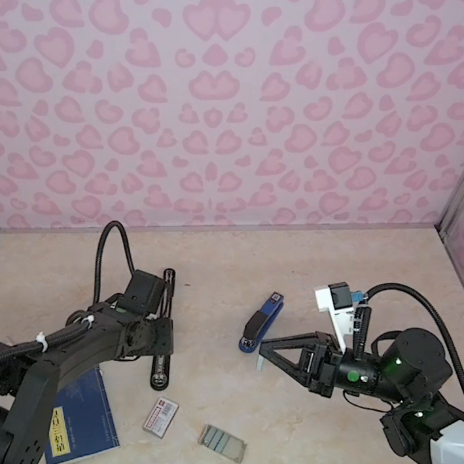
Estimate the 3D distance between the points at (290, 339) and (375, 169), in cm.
65.2
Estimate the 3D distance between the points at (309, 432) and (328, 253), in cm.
46.2
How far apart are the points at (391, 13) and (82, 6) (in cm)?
55.3
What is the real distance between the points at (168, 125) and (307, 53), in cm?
30.8
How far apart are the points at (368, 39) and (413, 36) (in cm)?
8.2
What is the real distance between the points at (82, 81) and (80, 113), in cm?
7.2
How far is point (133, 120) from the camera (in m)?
1.03
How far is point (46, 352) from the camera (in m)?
0.55
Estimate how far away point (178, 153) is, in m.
1.10
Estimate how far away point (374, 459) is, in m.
0.87
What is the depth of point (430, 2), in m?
0.87
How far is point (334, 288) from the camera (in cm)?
65.8
